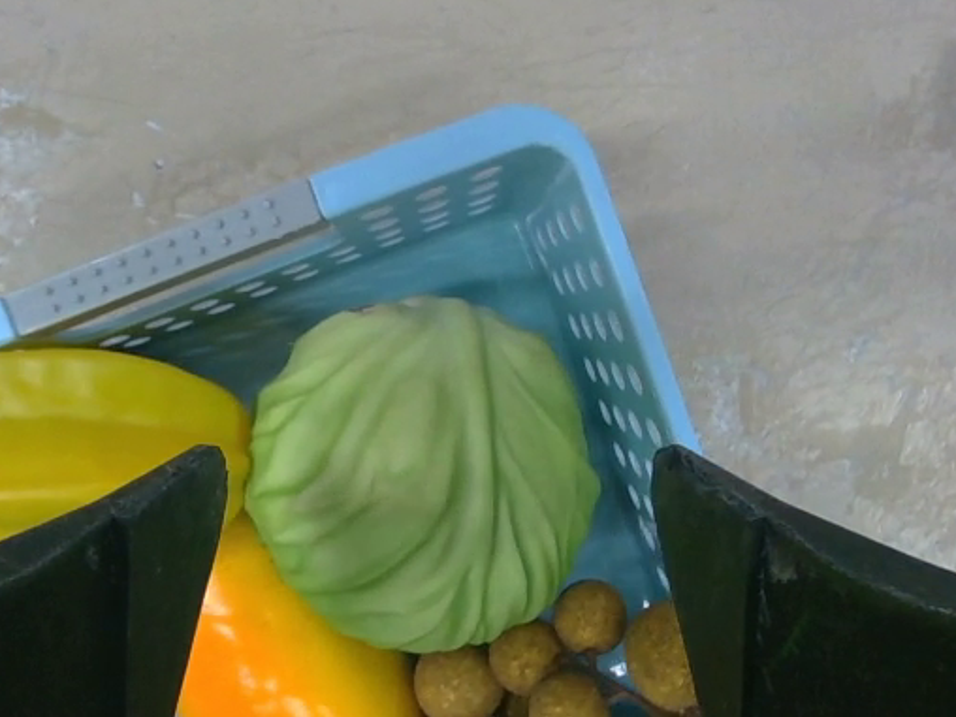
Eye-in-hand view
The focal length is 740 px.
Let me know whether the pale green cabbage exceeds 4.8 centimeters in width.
Yes
